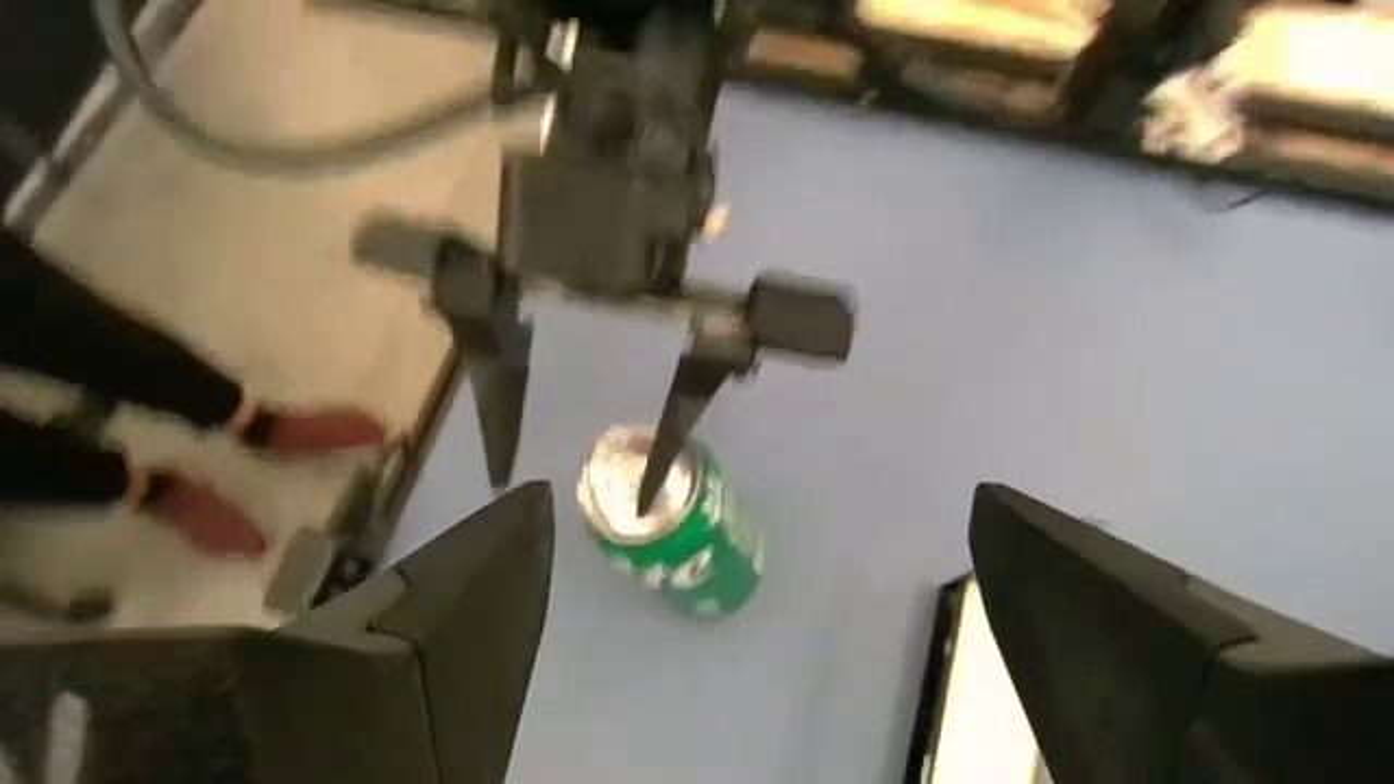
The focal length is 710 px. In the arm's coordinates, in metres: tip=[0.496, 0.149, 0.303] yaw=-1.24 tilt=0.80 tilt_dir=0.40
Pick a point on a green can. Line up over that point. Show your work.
Green can: at (689, 547)
Going straight down, the gripper lands at: (760, 668)
Offset right in the image ≈ -0.028 m
Offset up in the image ≈ 0.037 m
Image right, in the arm's axes = (cos(yaw), sin(yaw)) = (cos(-1.24), sin(-1.24)) = (0.325, -0.946)
Image up, in the arm's axes = (-sin(yaw), cos(yaw)) = (0.946, 0.325)
Move = offset right * image right + offset up * image up = -0.028 * (0.325, -0.946) + 0.037 * (0.946, 0.325) = (0.026, 0.039) m
Goal = tip + move = (0.496, 0.149) + (0.026, 0.039) = (0.522, 0.188) m
Distance to move = sqrt(0.026^2 + 0.039^2) = 0.047 m
Lined up already (within 0.02 m)? 0.047 >= 0.02, so no
